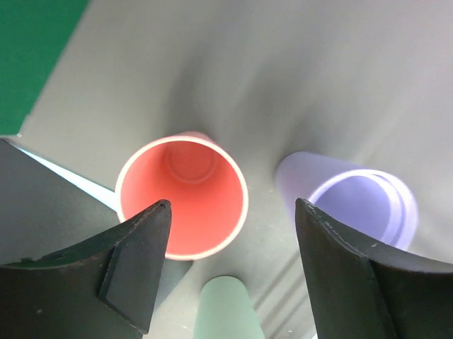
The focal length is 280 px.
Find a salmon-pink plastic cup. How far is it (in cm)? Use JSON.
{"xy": [182, 169], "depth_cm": 31.5}
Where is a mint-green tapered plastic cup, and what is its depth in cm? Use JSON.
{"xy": [225, 316], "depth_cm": 27.8}
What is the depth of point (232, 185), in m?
0.224
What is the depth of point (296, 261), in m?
0.360
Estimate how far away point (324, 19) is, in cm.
28.8
